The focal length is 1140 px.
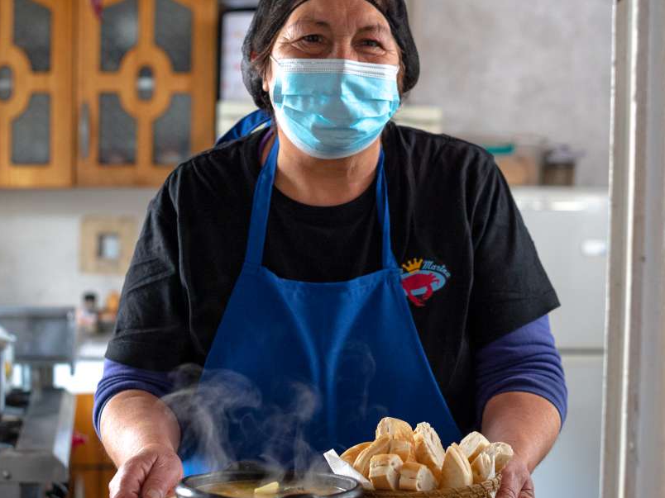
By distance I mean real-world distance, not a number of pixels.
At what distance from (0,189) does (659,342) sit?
4080 millimetres

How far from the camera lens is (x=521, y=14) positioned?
4693mm

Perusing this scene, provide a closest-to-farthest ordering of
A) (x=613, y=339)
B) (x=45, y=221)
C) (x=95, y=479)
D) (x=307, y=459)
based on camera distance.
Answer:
(x=613, y=339) < (x=307, y=459) < (x=95, y=479) < (x=45, y=221)

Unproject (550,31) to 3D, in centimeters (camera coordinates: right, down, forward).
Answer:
(89, -89, 472)

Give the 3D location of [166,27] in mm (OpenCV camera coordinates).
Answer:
(-617, -824, 4234)

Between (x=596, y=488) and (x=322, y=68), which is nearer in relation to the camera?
(x=322, y=68)

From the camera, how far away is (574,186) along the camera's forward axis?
15.3 ft

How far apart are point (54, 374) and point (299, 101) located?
2.28 metres

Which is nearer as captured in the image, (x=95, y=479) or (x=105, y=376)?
(x=105, y=376)

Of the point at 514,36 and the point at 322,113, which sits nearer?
the point at 322,113

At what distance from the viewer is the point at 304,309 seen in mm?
1680

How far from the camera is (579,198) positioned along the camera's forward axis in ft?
13.3

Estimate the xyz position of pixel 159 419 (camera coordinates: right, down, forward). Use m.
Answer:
(-0.24, 0.24, 1.58)

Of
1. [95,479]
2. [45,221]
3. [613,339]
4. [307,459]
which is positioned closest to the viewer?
[613,339]

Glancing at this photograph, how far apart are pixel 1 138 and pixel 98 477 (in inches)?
53.8

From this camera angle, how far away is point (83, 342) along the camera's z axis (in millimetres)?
4102

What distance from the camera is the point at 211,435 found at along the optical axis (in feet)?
5.46

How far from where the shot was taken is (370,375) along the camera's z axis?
1662mm

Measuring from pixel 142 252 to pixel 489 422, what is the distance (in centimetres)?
57

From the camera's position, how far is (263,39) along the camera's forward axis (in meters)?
1.76

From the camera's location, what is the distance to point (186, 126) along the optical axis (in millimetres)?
4286

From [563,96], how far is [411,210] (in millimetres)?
3173

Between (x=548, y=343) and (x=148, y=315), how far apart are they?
0.60 m
